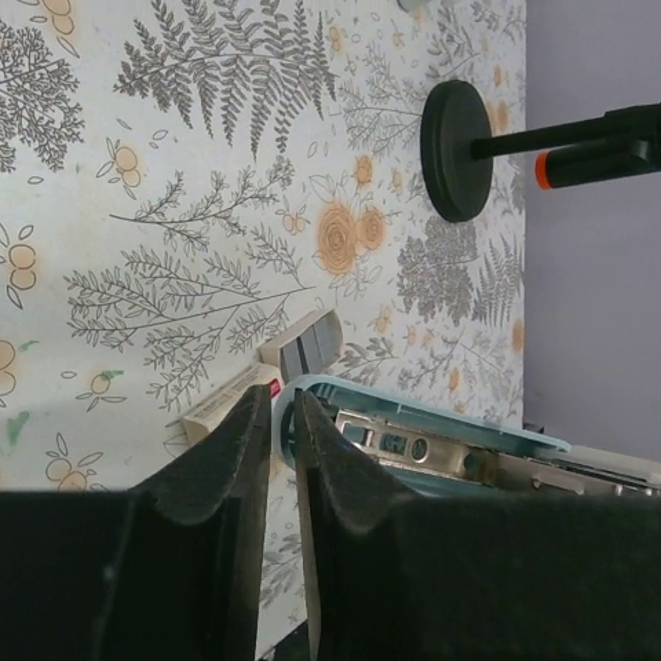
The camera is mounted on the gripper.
Query: What about the box at [207, 413], within 0.25 meters of the jaw tips? (Y/N)
Result: Y
